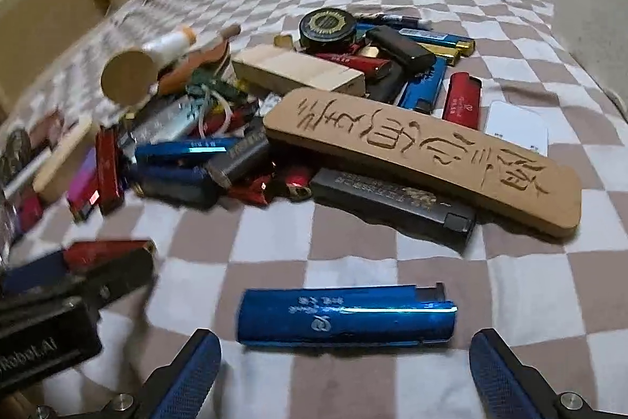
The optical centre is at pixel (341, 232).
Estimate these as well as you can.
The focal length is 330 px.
<question>Give the shiny blue lighter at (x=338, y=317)'s coordinates in the camera frame, in cm, with axes x forward, y left, z up.</question>
<answer>(11.1, 0.3, -2.6)</answer>
